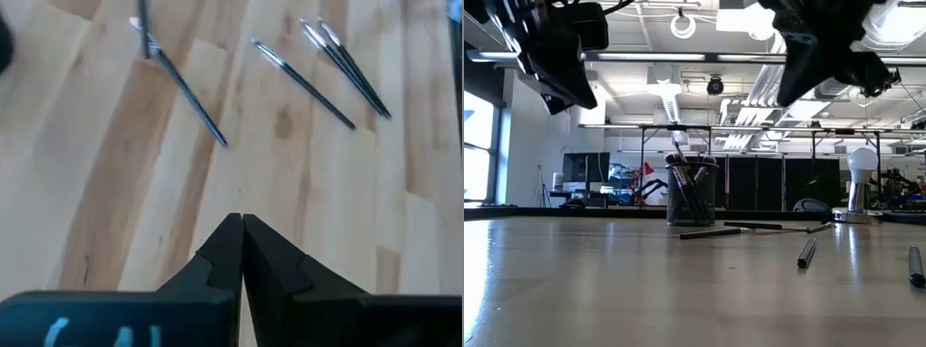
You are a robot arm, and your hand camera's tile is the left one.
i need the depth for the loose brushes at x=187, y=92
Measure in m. 0.276
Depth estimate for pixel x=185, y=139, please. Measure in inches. 10.4
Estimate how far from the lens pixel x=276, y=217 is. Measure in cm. 27.5
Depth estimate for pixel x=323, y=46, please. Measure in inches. 14.3
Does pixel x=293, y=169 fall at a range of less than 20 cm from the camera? No
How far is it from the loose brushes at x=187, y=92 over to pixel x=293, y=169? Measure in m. 0.120
